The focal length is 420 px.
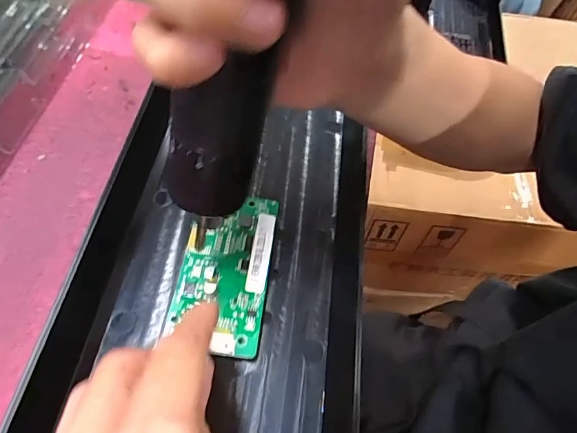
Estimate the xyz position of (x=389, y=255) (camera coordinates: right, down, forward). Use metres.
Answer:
(0.166, 0.064, 0.680)

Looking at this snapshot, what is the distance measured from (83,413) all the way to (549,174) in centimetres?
30.7

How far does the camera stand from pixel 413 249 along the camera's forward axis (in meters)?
0.65

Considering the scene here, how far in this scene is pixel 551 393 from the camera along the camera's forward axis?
0.867 ft

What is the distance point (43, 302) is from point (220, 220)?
0.342ft

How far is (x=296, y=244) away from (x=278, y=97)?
0.333 ft

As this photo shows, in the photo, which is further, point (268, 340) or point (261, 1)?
point (268, 340)

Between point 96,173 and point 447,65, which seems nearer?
point 447,65

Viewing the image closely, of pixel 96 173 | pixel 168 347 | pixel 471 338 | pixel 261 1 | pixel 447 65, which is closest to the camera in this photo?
pixel 261 1

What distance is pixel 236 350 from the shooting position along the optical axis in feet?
0.68

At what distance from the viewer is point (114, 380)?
0.458 ft

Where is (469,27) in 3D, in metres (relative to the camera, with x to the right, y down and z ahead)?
(0.356, -0.373, 0.820)

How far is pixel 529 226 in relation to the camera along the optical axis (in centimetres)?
58.5

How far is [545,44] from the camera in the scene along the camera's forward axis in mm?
870

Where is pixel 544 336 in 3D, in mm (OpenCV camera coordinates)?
(169, 79, 275)

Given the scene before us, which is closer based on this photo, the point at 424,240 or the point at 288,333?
the point at 288,333

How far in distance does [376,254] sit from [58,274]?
529 millimetres

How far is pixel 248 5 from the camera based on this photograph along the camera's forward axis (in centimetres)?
11.1

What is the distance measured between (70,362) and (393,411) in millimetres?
265

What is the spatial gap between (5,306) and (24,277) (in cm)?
1.7

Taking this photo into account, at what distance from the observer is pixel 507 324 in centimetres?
38.6

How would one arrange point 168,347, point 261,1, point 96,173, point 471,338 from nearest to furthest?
point 261,1 → point 168,347 → point 96,173 → point 471,338

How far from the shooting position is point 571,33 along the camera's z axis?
85.6 centimetres
